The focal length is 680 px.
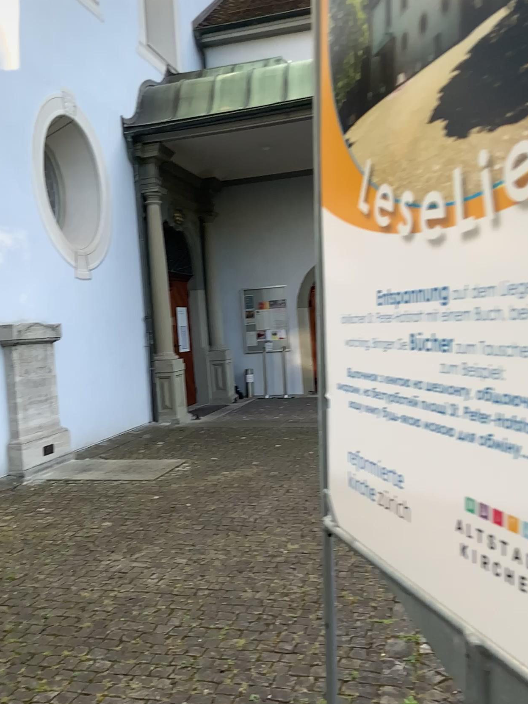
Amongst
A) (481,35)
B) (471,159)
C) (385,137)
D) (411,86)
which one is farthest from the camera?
(385,137)

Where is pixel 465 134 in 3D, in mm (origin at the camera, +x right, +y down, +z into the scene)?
(220, -239, 739)

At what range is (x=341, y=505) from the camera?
1081 mm

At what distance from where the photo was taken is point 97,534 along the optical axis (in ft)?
15.8

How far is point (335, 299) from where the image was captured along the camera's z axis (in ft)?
3.48

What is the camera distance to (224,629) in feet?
10.1

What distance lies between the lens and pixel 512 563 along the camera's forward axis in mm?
704

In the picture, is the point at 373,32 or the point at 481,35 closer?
the point at 481,35

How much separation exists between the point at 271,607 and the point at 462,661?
267 centimetres

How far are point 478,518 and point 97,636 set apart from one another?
109 inches

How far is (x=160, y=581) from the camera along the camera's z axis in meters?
3.75

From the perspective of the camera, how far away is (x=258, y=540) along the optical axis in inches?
174

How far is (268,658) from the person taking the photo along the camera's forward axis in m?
2.79

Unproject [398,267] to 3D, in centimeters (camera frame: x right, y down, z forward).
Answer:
(18, -11, 90)

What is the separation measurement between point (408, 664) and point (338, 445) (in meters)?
1.98

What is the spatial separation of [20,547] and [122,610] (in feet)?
5.16

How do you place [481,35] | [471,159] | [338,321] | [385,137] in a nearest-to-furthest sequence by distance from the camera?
[481,35], [471,159], [385,137], [338,321]

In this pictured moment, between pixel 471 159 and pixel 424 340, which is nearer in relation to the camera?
pixel 471 159

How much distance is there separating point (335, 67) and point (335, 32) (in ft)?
0.19

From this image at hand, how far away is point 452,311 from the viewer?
788 millimetres

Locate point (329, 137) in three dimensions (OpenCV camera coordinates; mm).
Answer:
(105, -346, 1083)

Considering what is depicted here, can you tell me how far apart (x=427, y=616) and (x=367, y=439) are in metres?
0.26
